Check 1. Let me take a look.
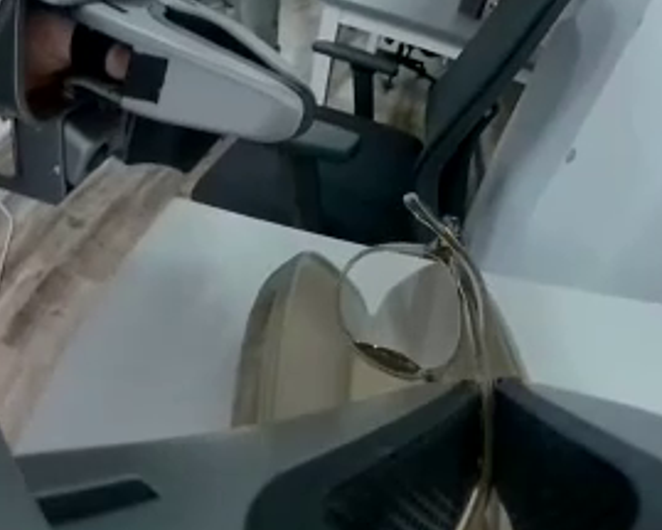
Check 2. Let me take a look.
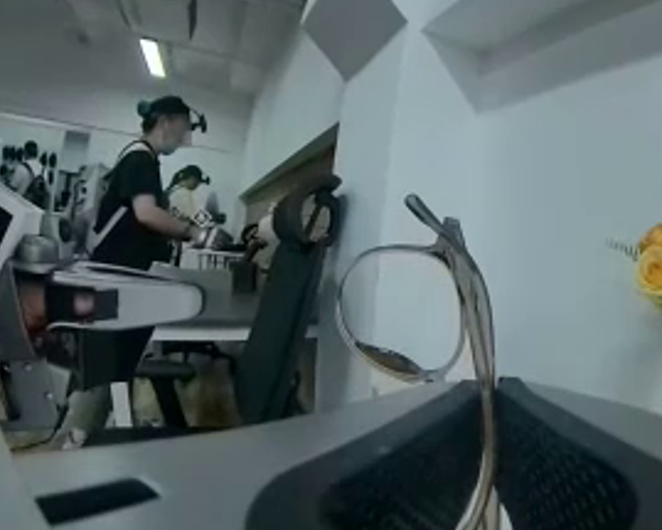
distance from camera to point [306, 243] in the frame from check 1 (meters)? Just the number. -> 0.302
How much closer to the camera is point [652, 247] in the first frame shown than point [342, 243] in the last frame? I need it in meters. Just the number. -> 0.460
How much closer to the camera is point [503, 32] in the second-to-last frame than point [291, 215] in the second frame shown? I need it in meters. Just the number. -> 0.265
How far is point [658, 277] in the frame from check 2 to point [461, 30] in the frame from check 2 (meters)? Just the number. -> 0.652
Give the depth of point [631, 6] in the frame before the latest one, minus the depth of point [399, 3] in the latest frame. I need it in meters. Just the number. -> -0.334
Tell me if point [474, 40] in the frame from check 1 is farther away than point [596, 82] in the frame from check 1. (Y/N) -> Y
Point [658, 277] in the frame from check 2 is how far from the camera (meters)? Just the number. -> 0.222
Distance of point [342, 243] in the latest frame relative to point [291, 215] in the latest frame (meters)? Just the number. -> 0.185
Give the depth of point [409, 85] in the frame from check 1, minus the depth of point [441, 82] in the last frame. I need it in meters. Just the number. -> 2.055
